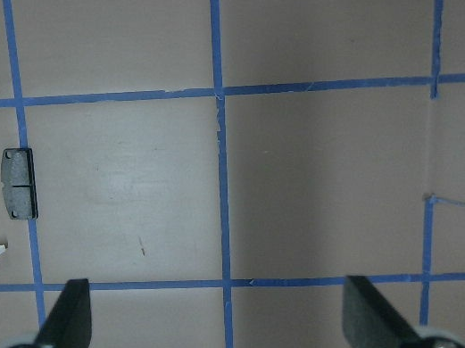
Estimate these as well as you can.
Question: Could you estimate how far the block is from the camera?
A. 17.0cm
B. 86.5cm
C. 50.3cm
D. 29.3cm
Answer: C.

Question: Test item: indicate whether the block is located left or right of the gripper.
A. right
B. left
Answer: B.

